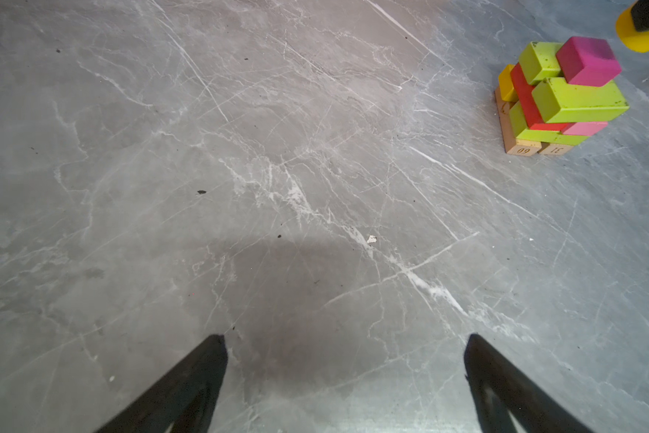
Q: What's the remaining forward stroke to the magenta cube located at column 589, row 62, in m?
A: 0.142 m
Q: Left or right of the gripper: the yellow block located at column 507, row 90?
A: right
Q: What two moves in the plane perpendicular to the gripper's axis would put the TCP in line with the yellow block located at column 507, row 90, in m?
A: right: 0.158 m, up: 0.074 m
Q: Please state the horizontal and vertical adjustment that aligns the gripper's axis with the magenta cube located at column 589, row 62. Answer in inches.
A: right: 7.1 in, up: 3.7 in
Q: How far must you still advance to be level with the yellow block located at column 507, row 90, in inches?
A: 7.6 in
